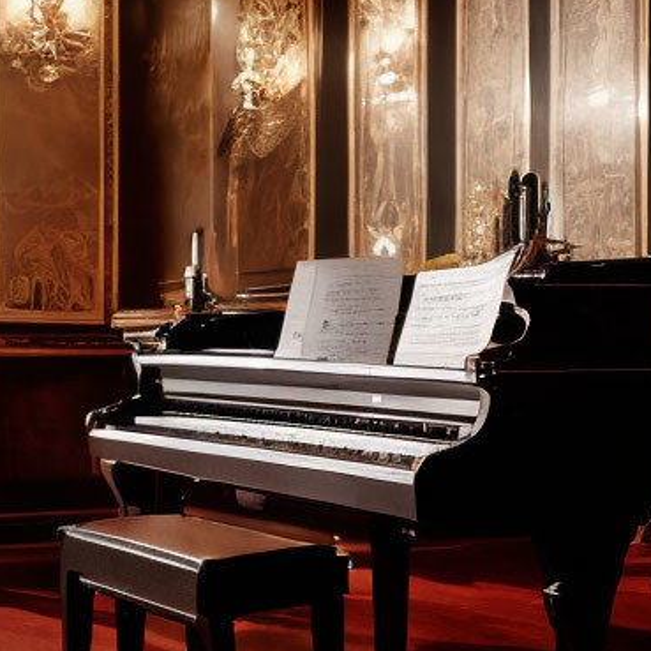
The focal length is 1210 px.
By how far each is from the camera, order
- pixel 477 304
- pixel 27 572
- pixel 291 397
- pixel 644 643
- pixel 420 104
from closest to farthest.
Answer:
pixel 477 304 → pixel 291 397 → pixel 644 643 → pixel 27 572 → pixel 420 104

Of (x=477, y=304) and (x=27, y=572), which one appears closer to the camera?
(x=477, y=304)

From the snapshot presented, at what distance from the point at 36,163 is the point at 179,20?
162 centimetres

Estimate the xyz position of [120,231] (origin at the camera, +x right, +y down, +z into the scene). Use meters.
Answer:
(-1.22, -0.56, 7.23)

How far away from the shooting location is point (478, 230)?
21.5 ft

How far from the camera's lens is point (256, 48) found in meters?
7.80

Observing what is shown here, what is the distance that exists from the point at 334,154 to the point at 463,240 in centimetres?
126

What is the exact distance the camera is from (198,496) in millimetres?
7328

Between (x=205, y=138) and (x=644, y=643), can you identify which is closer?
(x=644, y=643)

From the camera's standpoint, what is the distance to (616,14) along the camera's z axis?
5963mm

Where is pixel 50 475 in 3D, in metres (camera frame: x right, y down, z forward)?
(-1.49, 0.81, 6.62)

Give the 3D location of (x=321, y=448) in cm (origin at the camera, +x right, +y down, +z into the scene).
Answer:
(-1, 31, 302)

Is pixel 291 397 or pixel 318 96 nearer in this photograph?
pixel 291 397

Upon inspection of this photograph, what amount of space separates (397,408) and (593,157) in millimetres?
3440

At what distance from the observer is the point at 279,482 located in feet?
10.1

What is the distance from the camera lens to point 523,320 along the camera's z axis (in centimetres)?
280

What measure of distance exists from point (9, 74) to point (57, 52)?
0.31 m

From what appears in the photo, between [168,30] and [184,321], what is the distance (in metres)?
4.33

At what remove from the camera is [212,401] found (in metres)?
3.71

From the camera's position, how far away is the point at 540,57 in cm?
634

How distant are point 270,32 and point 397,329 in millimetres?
4725

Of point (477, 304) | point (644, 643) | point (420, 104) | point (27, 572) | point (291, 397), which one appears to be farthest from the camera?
point (420, 104)

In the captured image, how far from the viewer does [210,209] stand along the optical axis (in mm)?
7713
